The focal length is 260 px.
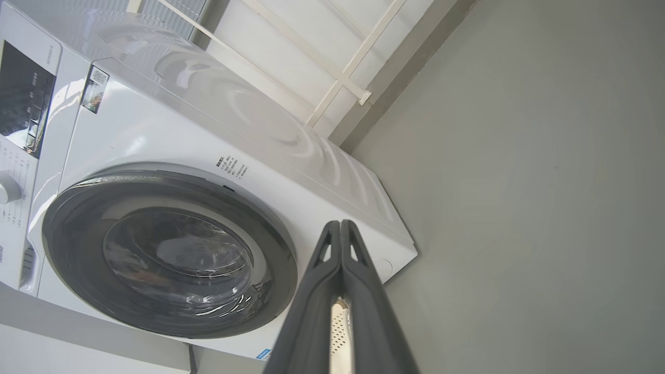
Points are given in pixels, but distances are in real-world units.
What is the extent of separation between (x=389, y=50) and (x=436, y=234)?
2.690 ft

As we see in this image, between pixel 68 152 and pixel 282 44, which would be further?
pixel 282 44

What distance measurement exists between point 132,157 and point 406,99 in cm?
88.5

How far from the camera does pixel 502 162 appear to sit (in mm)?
521

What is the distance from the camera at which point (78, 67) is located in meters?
0.306

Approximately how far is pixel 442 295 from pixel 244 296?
42.0 centimetres

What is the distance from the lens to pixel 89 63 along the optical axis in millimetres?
306

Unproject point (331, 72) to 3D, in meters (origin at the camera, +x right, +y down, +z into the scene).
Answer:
(0.001, -0.433, 0.982)

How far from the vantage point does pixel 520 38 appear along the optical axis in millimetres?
636

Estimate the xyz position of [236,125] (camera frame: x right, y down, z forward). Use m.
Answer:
(-0.158, -0.098, 0.420)

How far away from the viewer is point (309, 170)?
478 millimetres

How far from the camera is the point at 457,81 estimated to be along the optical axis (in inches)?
30.32

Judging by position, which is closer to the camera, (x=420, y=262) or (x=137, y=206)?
(x=137, y=206)

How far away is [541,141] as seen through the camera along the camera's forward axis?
47.2cm

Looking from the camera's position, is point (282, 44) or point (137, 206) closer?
point (137, 206)

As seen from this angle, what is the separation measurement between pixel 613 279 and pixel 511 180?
225 mm

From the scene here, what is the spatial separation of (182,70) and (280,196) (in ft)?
0.901

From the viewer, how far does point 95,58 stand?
1.033ft

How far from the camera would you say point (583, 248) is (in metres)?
0.345

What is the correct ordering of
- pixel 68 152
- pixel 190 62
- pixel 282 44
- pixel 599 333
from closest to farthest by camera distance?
pixel 599 333, pixel 68 152, pixel 190 62, pixel 282 44

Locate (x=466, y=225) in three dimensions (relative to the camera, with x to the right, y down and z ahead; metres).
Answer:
(0.279, 0.085, 0.521)

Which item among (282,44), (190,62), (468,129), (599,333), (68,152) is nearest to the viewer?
(599,333)

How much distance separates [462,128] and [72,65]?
762mm
